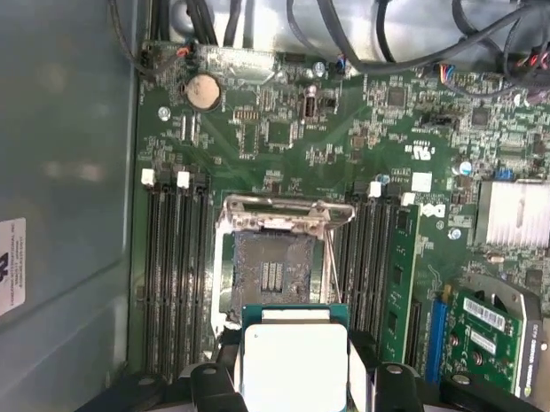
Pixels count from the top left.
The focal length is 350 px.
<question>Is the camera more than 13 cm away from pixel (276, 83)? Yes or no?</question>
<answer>yes</answer>
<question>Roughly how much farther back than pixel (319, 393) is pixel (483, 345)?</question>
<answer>4.8 cm</answer>
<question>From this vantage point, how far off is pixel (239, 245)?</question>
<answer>22.6 cm</answer>
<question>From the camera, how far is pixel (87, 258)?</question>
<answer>17.0 cm</answer>
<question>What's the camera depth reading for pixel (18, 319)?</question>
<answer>12.0 cm</answer>
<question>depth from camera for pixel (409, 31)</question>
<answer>24.0 cm</answer>
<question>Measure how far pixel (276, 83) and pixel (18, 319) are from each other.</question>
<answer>18.1 cm</answer>
